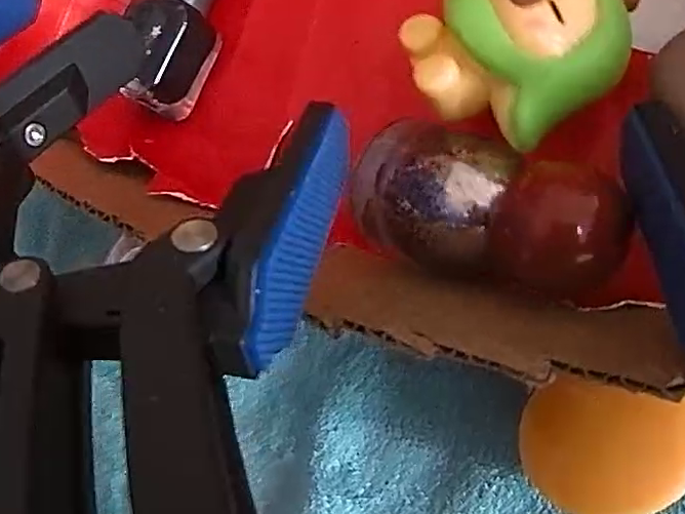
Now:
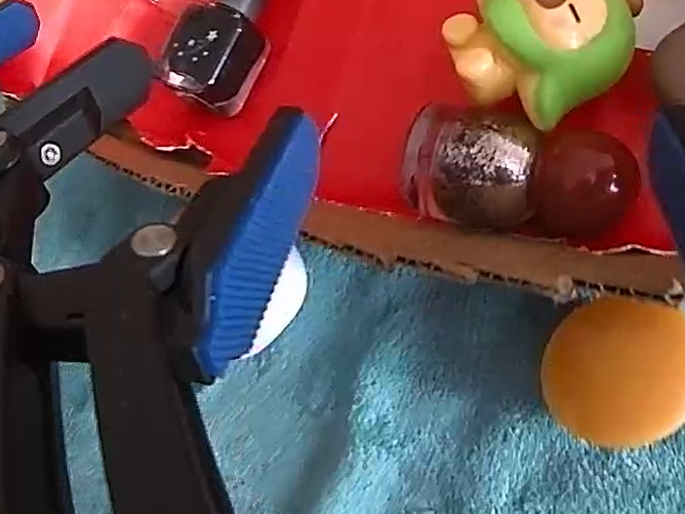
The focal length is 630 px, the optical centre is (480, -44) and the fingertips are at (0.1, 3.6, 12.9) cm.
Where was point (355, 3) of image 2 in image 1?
out of view
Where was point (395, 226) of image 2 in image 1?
[345, 272]
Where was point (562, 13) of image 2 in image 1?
[540, 13]
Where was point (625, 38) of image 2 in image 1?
[619, 39]
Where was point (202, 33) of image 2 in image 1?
[148, 27]
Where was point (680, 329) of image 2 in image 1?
[680, 415]
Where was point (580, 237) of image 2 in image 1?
[564, 291]
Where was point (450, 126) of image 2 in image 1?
[411, 149]
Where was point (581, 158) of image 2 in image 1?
[564, 197]
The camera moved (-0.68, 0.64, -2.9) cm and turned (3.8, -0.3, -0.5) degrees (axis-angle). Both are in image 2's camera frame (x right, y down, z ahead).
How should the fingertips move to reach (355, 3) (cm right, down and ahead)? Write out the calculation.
Same point in image 1: out of view, so can't triangulate
Depth ≈ 21.7 cm
Right of the camera = (x - centre x) · depth / focal length = (355 - 480) · 21.7 / 630 = -4.3 cm
Down from the camera = (y - centre y) · depth / focal length = (3 - (-44)) · 21.7 / 630 = 1.6 cm
Offset = (right, down, depth) - fingertips = (-4.3, 1.6, 21.7) - (0.1, 3.6, 12.9) = (-4.4, -2.0, 8.8) cm
Would the fingertips close on that exact spot? no
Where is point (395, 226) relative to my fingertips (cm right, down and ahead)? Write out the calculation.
Same point in image 1: (345, 272)
Lens distortion: too large to triangulate
Depth ≈ 14.1 cm
Right of the camera ≈ -2.1 cm
Down from the camera ≈ 6.5 cm
Offset = (right, down, depth) - fingertips = (-2.1, 6.5, 14.1) - (0.1, 3.6, 12.9) = (-2.2, 2.9, 1.2) cm
Would the fingertips close on that exact spot? no
